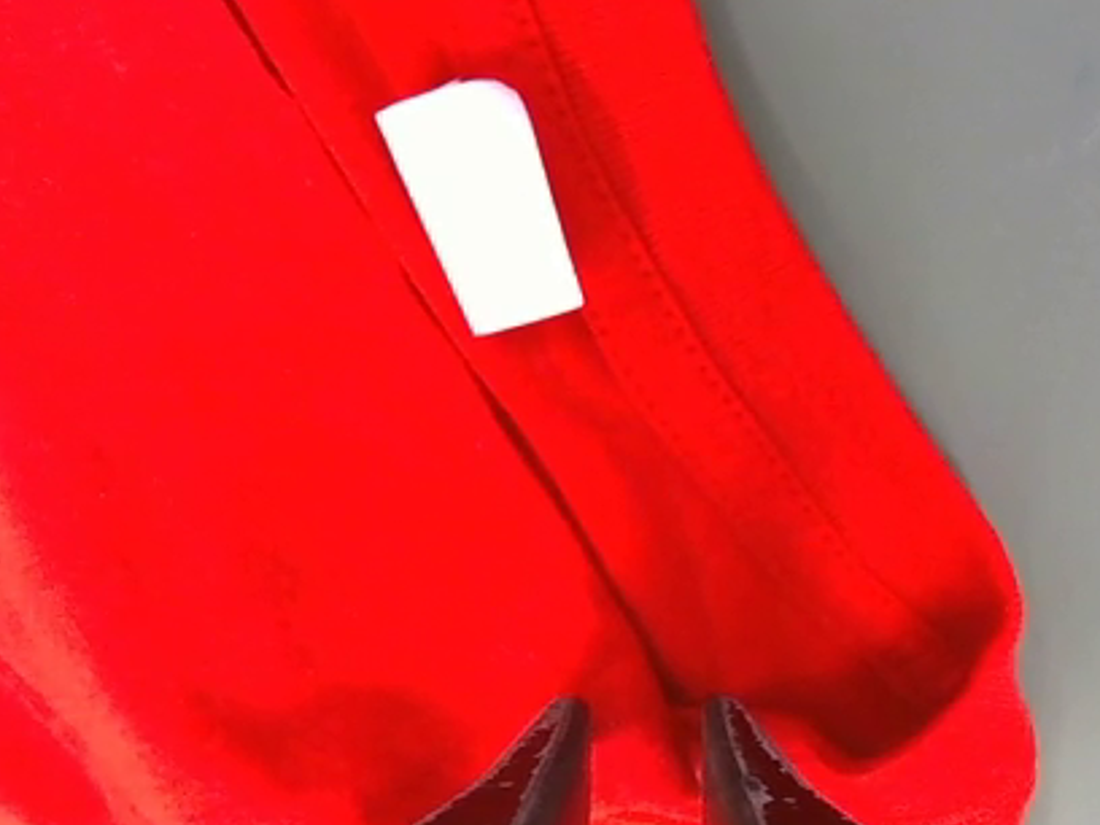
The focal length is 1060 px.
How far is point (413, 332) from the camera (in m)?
0.130
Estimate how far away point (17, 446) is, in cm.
13.2
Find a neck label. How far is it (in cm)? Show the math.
Position in the image: (483, 203)
Endpoints: (441, 87), (535, 323)
Apparent size = sqrt((535 - 441)^2 + (323 - 87)^2) = 254 px
Actual size: about 2.6 cm
Distance from the camera = focal length * actual size / apparent size = 1060 * 2.6 / 254 = 10.9 cm
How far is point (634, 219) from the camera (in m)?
0.121
